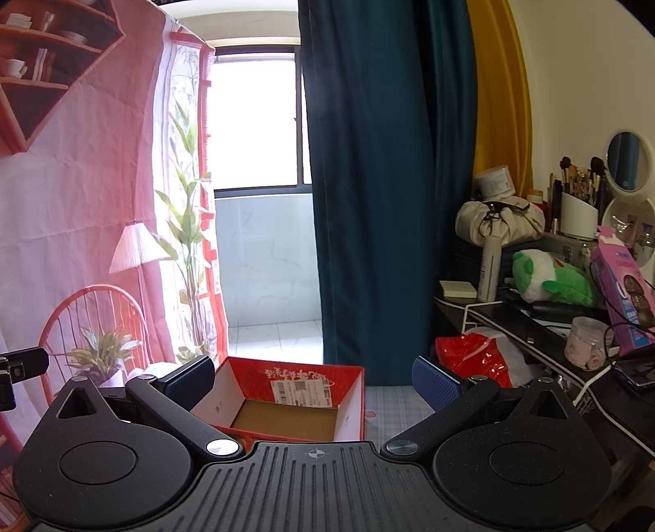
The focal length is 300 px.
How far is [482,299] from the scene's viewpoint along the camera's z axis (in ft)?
2.08

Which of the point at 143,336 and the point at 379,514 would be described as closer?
the point at 379,514

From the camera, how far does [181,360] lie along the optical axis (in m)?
1.03

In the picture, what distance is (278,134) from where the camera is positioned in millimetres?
2183

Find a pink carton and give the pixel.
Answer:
[626,287]

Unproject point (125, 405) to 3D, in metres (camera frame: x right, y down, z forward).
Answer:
(-0.057, 0.036, 0.075)

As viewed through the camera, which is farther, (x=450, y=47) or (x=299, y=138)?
(x=299, y=138)

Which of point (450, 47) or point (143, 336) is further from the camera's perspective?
point (143, 336)

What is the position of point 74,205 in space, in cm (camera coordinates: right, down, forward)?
(-55.7, -18.8, 53.3)

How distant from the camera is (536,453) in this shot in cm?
4.5

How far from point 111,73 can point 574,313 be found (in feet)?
4.12

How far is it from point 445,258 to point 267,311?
5.977 ft

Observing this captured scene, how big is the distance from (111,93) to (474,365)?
108.2 cm

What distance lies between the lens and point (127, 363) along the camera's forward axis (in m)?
0.75

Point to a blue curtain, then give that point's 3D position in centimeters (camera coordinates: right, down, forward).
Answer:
(369, 184), at (12.1, -22.1, 63.3)

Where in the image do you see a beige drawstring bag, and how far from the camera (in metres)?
(495,221), 0.626 metres

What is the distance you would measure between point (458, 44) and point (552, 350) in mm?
831

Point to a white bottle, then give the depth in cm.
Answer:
(489, 268), 60.7 cm

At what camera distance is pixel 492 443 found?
5.2 centimetres

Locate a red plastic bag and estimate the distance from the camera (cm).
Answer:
(475, 358), 51.7 cm

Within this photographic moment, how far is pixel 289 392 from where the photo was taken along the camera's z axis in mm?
659

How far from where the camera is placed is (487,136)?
2.480ft
